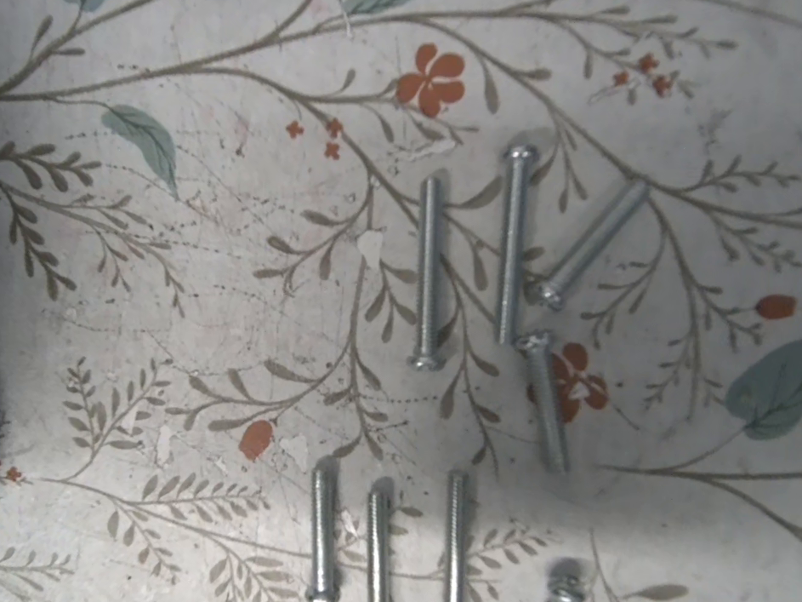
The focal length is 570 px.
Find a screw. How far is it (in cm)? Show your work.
Location: (585, 252)
Endpoints: (542, 303), (648, 186)
Size in the image = √((648 - 542)² + (303 - 186)²) = 158 px
True size ≈ 3.4 cm
Distance from the camera = focal length × true size / size in the image = 570 × 3.4 / 158 = 12.3 cm
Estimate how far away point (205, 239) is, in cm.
15.0
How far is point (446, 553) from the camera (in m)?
0.148
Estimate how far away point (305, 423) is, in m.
0.152
